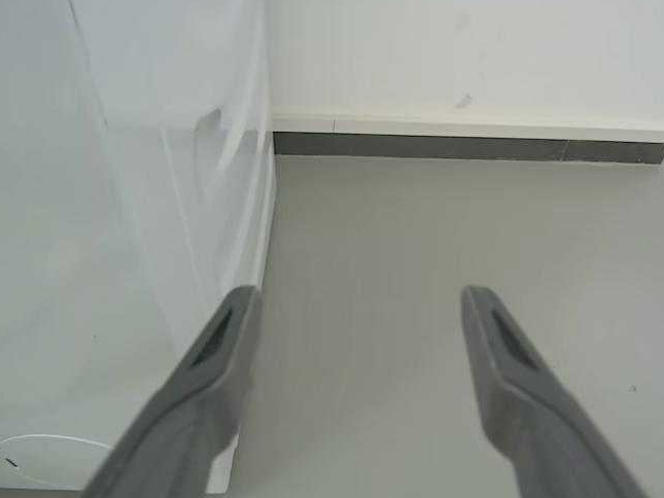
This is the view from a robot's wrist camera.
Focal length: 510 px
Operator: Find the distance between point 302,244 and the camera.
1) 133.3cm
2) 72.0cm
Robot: 2
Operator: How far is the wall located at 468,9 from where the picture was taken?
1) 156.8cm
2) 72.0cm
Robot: 2
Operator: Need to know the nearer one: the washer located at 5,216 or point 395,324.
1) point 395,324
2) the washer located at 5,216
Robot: 2
